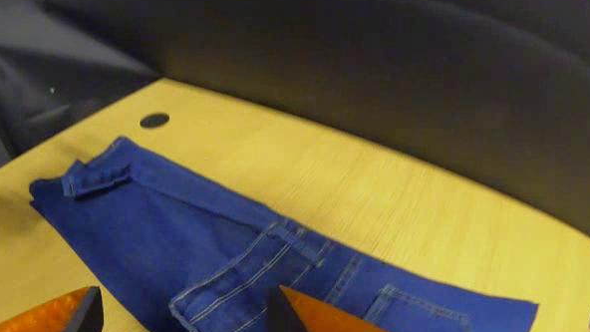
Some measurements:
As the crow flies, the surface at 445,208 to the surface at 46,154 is 62.4 cm.
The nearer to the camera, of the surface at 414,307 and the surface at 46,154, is the surface at 414,307.
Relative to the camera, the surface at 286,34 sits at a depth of 37.0 cm.
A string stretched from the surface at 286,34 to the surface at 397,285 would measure 33.6 cm.
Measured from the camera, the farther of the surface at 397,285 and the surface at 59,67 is the surface at 59,67.
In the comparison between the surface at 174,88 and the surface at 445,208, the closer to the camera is the surface at 445,208.
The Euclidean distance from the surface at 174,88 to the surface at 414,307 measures 61.1 cm.
